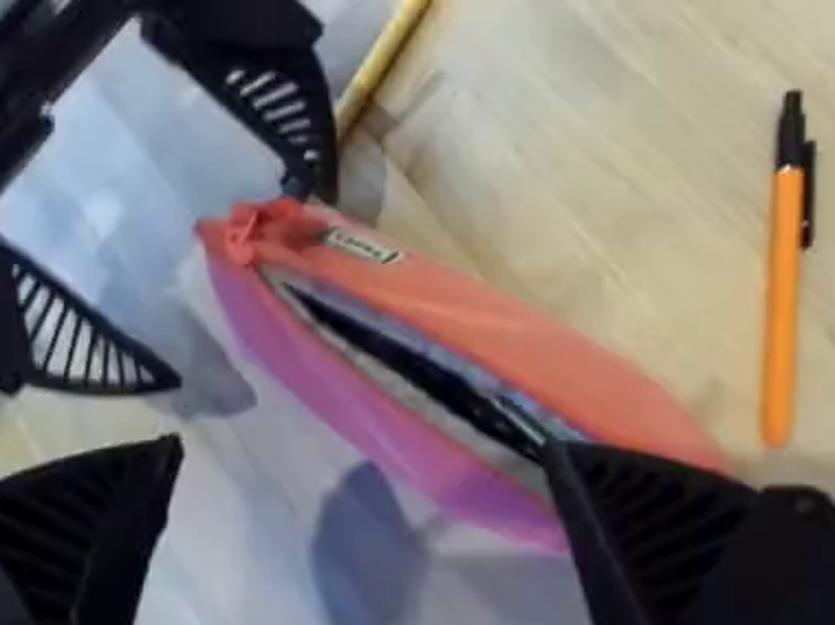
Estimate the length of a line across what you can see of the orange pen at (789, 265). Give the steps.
True span: about 14.0 cm
Edges: (780, 445), (798, 92)
Span in the image = sqrt((798 - 780)^2 + (445 - 92)^2) = 353 px
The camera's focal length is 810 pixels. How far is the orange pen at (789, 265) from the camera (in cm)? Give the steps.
Distance from the camera = focal length * true span / span in the image = 810 * 14.0 / 353 = 32.1 cm
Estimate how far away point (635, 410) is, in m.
0.278
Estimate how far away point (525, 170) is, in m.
0.352
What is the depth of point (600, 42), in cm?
34.8
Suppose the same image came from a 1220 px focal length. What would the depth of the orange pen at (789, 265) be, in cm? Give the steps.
Distance from the camera = focal length * true span / span in the image = 1220 * 14.0 / 353 = 48.4 cm
